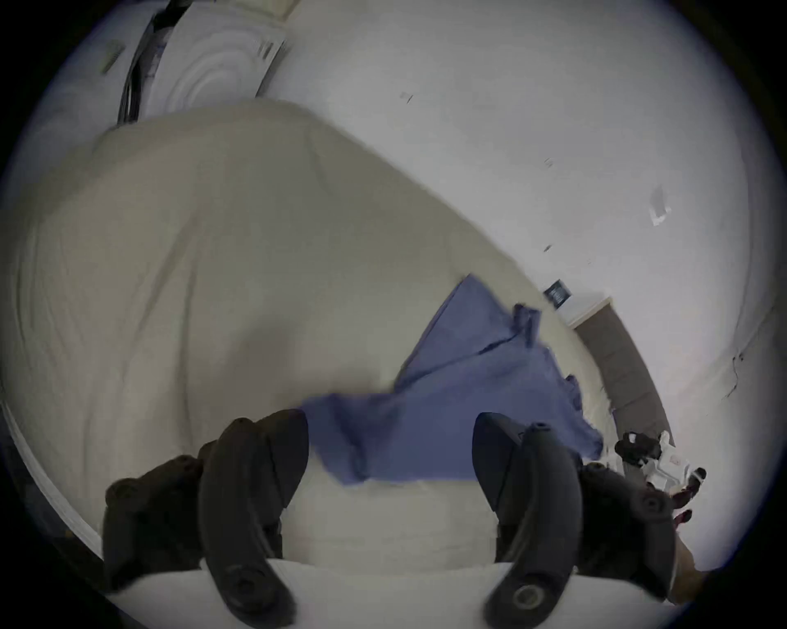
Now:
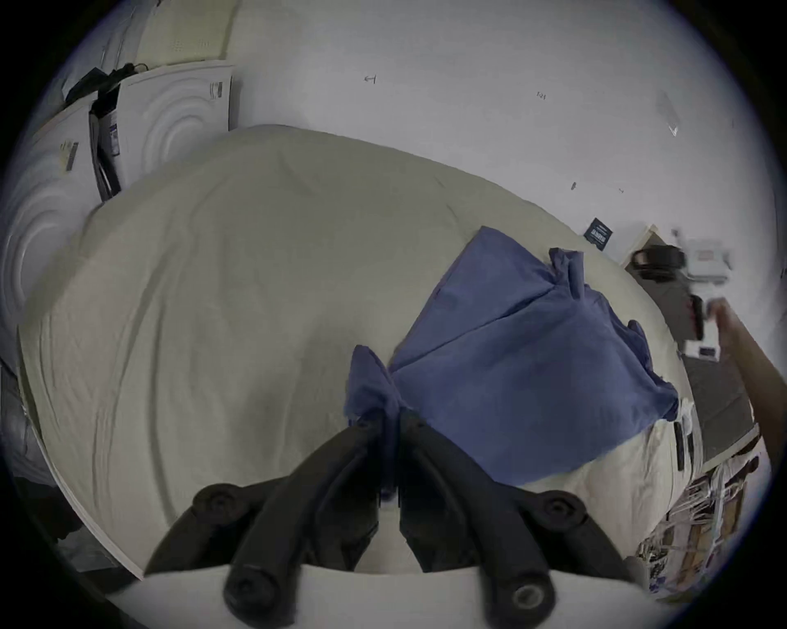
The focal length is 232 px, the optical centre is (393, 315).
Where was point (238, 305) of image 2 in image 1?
[276, 294]
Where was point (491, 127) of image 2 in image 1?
[495, 179]
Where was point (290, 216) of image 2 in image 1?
[321, 219]
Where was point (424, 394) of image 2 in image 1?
[420, 401]
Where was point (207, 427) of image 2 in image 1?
[242, 407]
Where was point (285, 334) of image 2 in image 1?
[320, 333]
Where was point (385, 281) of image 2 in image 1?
[397, 305]
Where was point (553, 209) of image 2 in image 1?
[525, 265]
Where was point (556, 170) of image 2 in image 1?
[539, 232]
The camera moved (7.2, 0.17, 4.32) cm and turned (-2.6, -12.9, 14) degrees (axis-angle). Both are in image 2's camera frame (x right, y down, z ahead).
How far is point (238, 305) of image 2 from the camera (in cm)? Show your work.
Match in image 1: (276, 294)
Lens distortion: too large to triangulate
Estimated depth ≈ 17.7 cm
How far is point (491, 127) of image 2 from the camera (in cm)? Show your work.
Match in image 1: (495, 179)
Lens distortion: too large to triangulate
Estimated depth ≈ 66.7 cm
